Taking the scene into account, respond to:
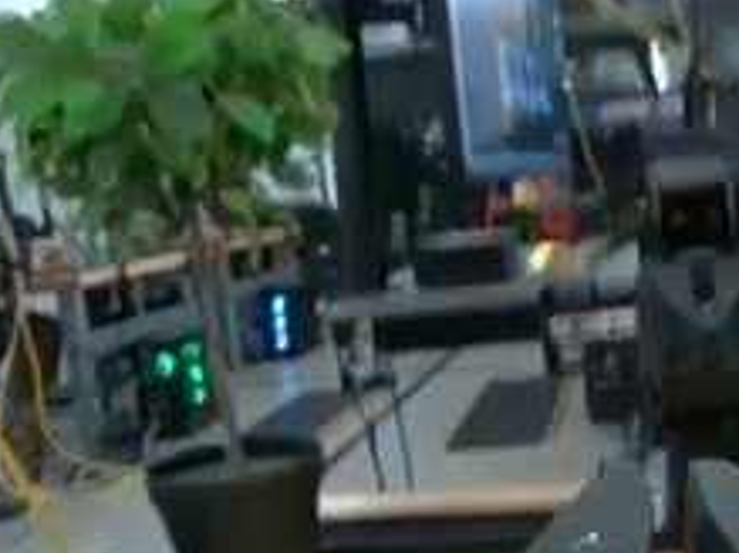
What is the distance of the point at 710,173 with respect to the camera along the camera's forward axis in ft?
1.950

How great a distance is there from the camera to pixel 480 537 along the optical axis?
777mm

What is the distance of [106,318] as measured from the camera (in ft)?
14.867

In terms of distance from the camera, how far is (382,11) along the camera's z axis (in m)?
1.281

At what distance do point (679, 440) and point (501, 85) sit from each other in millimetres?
678

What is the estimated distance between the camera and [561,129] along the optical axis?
1.627 m

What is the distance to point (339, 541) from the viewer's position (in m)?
0.811

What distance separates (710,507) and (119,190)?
0.618 meters

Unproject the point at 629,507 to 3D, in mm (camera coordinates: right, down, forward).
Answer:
(23, 20, 93)

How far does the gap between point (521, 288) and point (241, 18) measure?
57.8 cm

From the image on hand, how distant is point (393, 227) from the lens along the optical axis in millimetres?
1283

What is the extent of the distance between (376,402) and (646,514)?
48.72 inches

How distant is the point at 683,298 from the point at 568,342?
7.3cm

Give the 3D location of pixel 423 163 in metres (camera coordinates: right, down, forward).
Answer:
(0.066, -0.127, 1.252)

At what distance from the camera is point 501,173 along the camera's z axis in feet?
4.222

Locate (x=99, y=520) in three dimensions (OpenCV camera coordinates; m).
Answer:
(-0.911, 0.850, 3.946)

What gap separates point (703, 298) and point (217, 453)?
1.272 ft

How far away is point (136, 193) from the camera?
2.257 ft
